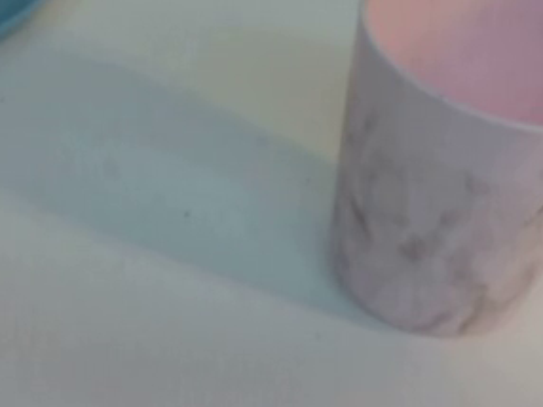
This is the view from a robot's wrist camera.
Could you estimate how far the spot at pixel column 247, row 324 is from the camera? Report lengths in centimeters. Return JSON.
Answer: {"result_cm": 33.3}
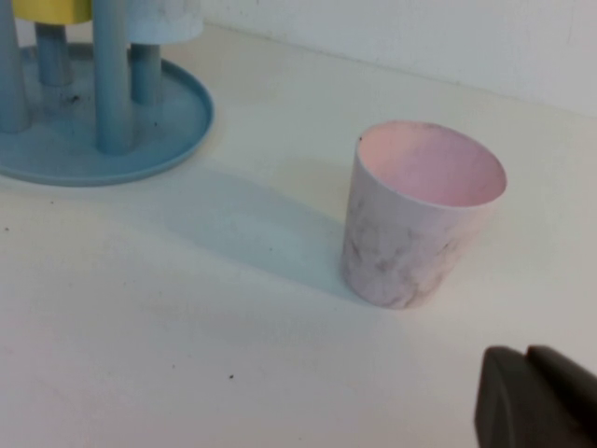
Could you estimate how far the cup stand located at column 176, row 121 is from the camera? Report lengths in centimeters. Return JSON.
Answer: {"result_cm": 44.4}
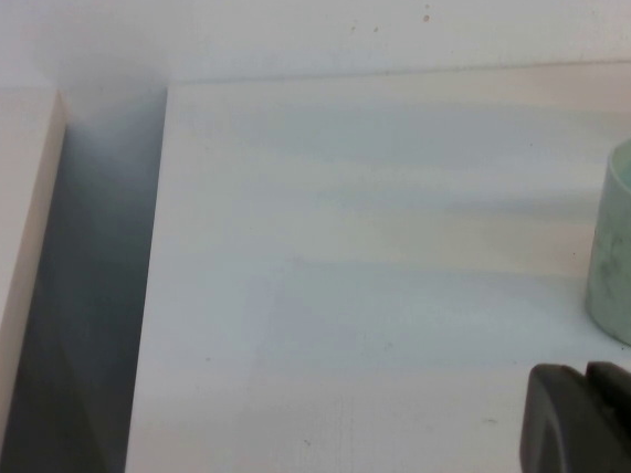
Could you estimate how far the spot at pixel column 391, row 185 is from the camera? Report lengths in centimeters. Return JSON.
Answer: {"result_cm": 47.5}
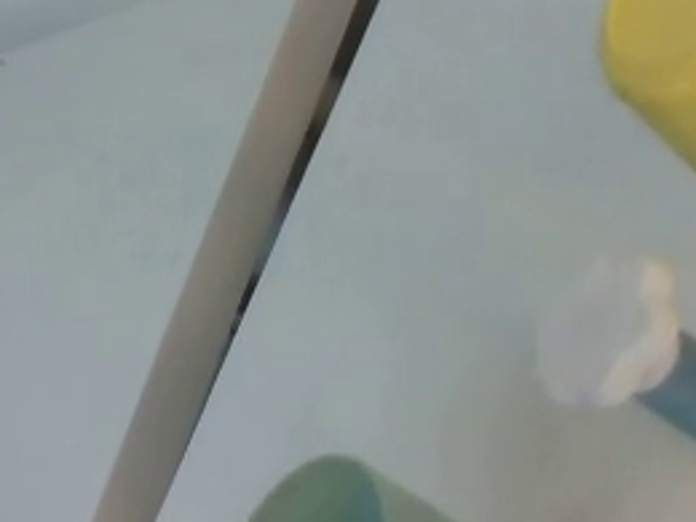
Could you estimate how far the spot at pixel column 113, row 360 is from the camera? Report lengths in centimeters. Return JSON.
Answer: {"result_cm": 86.4}
